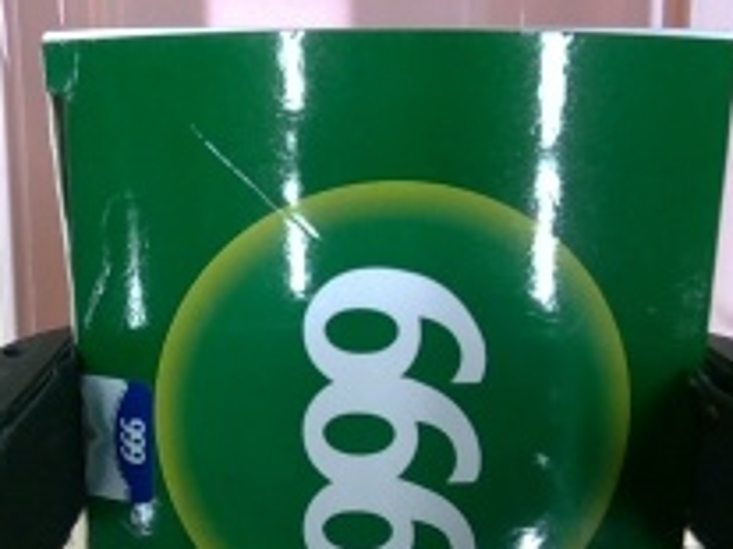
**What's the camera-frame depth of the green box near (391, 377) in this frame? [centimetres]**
The depth is 7.4 cm.

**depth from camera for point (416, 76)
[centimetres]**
7.1 cm or so.

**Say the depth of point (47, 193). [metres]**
0.190 m.

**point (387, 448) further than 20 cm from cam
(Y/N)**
N

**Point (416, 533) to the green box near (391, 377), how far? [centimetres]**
~1.6 cm

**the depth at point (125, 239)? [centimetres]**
Point (125, 239) sits about 7.3 cm away.

